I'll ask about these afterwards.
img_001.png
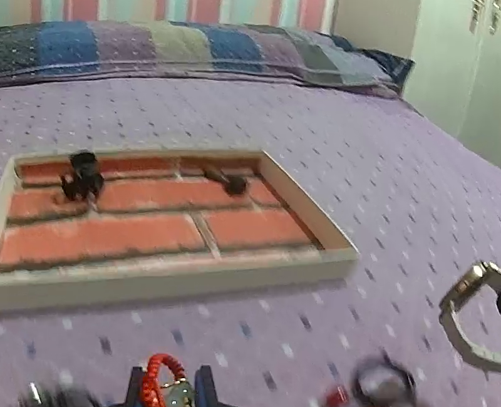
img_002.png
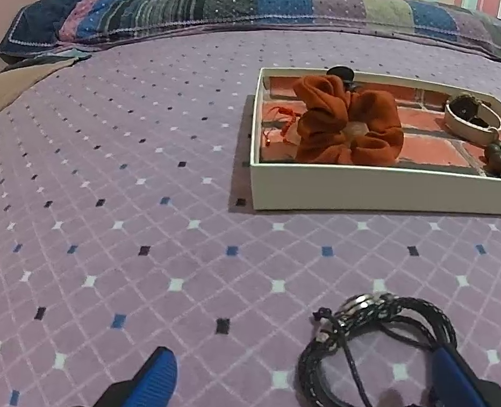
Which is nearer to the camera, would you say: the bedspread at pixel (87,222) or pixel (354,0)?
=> bedspread at pixel (87,222)
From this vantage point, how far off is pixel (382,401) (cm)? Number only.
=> 11.0
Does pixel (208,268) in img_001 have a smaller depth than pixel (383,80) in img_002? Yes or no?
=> Yes.
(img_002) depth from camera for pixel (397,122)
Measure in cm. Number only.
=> 23.0
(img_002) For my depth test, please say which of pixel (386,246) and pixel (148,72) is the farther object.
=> pixel (148,72)
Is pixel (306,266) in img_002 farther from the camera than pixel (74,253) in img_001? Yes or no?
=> No.
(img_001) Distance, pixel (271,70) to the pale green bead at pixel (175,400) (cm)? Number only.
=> 119.0
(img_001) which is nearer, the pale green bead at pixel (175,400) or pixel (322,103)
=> pale green bead at pixel (175,400)
